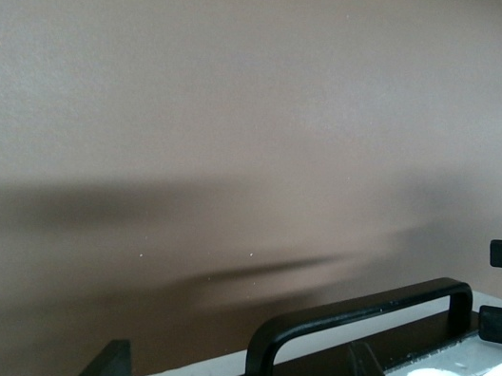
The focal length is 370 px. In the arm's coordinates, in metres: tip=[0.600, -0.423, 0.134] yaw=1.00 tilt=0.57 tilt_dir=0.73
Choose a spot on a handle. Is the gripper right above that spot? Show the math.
Handle: pixel (286, 327)
Going straight down, the gripper lands at: (151, 256)
Offset right in the image ≈ 0.024 m
Offset up in the image ≈ 0.003 m
Image right, in the arm's axes = (cos(yaw), sin(yaw)) = (cos(1.00), sin(1.00)) = (0.540, 0.841)
Image up, in the arm's axes = (-sin(yaw), cos(yaw)) = (-0.841, 0.540)
Move = offset right * image right + offset up * image up = 0.024 * (0.540, 0.841) + 0.003 * (-0.841, 0.540) = (0.010, 0.022) m
New position = tip + move = (0.600, -0.423) + (0.010, 0.022) = (0.610, -0.401) m
Distance to move = sqrt(0.010^2 + 0.022^2) = 0.024 m
Lined up (within 0.02 m)? 0.024 >= 0.02, so no
